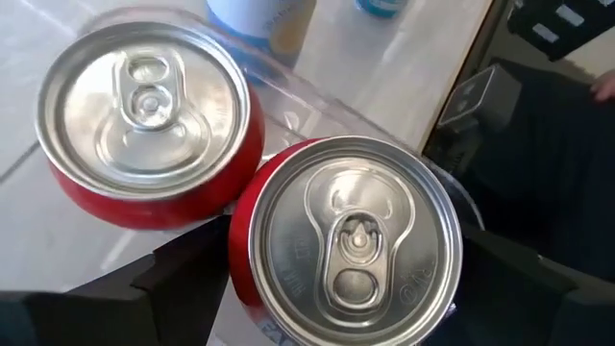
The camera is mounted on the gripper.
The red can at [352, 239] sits 0.035 metres from the gripper's fingertips.
